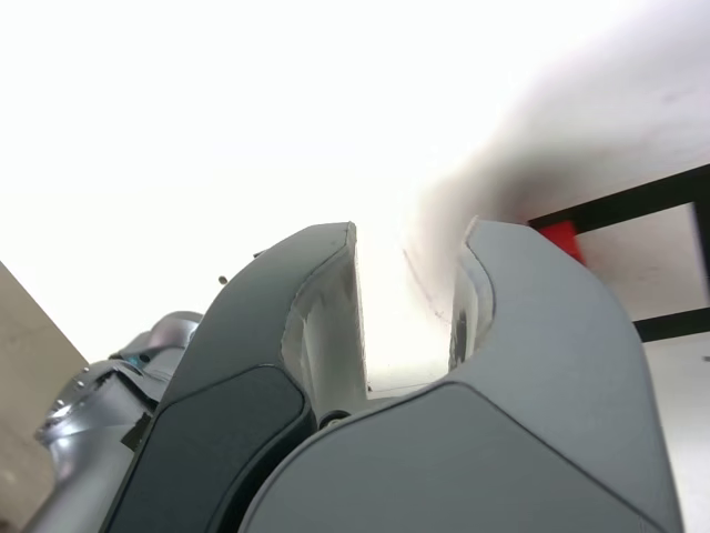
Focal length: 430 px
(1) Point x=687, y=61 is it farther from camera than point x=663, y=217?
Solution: no
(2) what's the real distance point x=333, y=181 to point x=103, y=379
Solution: ~22.3 centimetres
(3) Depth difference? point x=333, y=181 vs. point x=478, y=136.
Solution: ~3.9 centimetres
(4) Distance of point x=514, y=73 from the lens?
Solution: ~22.3 centimetres
